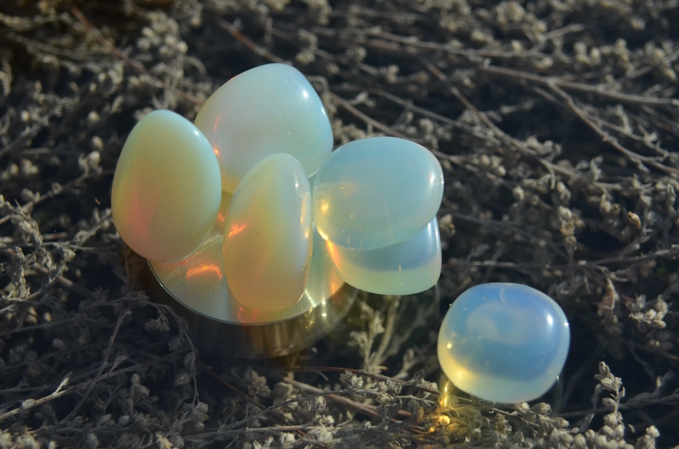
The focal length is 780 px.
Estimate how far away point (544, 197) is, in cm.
16.2
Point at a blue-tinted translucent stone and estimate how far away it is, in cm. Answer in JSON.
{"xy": [265, 121], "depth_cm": 13.8}
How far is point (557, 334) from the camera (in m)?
0.129
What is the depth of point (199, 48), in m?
0.185
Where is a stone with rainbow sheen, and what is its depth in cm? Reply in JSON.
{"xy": [503, 342], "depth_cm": 12.7}
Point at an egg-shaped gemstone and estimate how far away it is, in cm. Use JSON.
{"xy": [269, 235], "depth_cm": 12.7}
